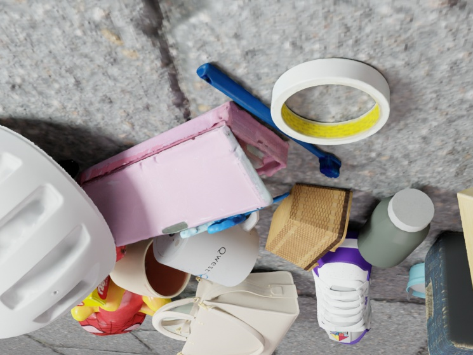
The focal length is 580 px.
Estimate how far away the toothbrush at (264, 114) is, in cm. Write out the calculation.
Edges: (198, 67), (339, 173)
True span parallel to the image plane ~ 15.5 cm
Span in pixels = sqrt((339 - 198)**2 + (173 - 67)**2) = 176 px
Depth = focal length * true span / span in pixels = 580 * 15.5 / 176 = 51.1 cm
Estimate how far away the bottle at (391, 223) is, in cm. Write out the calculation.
Edges: (427, 195), (364, 259)
True span parallel to the image plane ~ 9.7 cm
Span in pixels = sqrt((427 - 364)**2 + (259 - 195)**2) = 90 px
Depth = focal length * true span / span in pixels = 580 * 9.7 / 90 = 62.5 cm
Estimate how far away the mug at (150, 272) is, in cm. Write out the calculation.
Edges: (126, 245), (179, 294)
True span parallel to the image plane ~ 10.0 cm
Span in pixels = sqrt((179 - 126)**2 + (294 - 245)**2) = 72 px
Depth = focal length * true span / span in pixels = 580 * 10.0 / 72 = 80.6 cm
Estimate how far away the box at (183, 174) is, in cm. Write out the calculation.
Edges: (108, 227), (287, 142)
True span parallel to the image plane ~ 19.6 cm
Span in pixels = sqrt((287 - 108)**2 + (227 - 142)**2) = 198 px
Depth = focal length * true span / span in pixels = 580 * 19.6 / 198 = 57.4 cm
